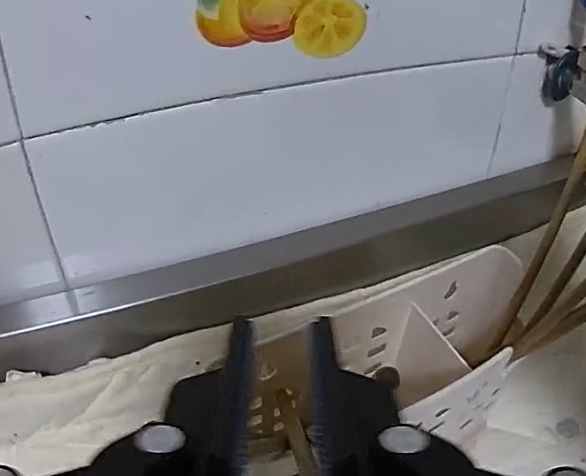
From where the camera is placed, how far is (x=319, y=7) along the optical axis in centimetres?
27.8

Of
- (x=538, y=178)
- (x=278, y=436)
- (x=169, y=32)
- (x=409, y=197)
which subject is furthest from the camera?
(x=538, y=178)

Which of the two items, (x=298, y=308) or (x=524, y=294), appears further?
(x=298, y=308)

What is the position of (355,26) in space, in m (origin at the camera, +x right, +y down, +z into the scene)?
(0.036, -0.121, 0.295)

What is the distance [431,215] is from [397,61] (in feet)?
0.412

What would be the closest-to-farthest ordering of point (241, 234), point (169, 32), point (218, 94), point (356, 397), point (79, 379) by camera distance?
point (356, 397), point (169, 32), point (218, 94), point (79, 379), point (241, 234)

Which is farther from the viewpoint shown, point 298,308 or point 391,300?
point 298,308

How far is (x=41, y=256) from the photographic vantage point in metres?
0.305

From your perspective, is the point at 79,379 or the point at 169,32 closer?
the point at 169,32

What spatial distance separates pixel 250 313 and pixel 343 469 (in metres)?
0.292

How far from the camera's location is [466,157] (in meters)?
0.404

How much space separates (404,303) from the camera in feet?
1.039

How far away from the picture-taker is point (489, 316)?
14.12 inches

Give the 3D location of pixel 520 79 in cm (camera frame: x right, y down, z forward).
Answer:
(17.3, -11.8, 37.7)

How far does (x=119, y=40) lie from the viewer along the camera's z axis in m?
0.246

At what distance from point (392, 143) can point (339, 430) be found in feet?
0.994

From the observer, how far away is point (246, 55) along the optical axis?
11.04 inches

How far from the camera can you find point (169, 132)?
29.1 centimetres

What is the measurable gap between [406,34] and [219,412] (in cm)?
28.3

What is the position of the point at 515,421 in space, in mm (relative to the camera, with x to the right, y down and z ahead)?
(171, 144, 381)

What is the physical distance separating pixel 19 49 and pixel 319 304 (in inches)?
9.98

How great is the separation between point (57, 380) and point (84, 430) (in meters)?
0.054

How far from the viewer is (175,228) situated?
13.15 inches
